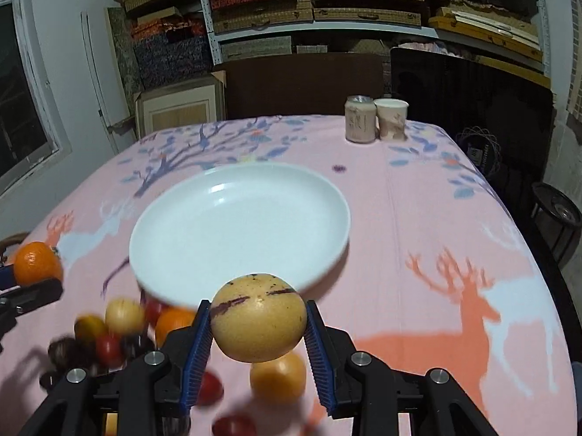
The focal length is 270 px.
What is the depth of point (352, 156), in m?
0.459
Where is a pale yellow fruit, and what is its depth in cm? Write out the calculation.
Pixel: (258, 315)
Edge pixels: (211, 322), (306, 313)
Span in pixels = √((306 − 211)² + (322 − 313)²) = 95 px
Physical span ≈ 3.7 cm
Depth = focal length × physical span ÷ span in pixels = 270 × 3.7 ÷ 95 = 10.5 cm
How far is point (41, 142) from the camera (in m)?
1.068
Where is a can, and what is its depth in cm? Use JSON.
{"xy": [361, 109], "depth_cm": 45.5}
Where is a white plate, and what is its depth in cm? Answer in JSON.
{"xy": [229, 222], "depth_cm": 34.5}
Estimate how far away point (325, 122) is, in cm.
59.9
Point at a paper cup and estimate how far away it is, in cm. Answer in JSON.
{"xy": [390, 109], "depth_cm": 44.1}
